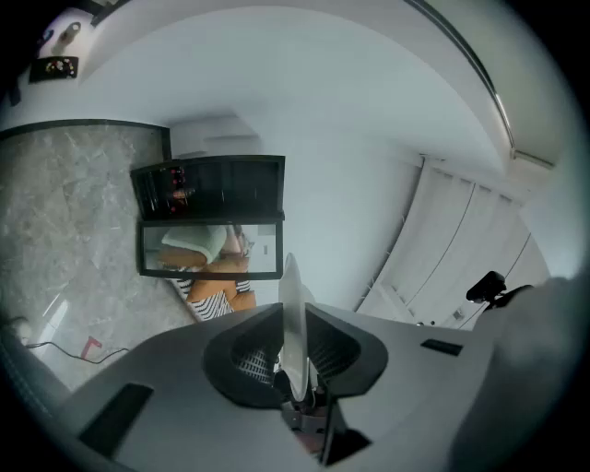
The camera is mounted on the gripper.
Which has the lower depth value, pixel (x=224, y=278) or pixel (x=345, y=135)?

Pixel (x=224, y=278)

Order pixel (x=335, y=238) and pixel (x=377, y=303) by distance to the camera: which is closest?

Pixel (x=335, y=238)

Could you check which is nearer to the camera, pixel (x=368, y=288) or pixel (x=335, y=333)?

Pixel (x=335, y=333)

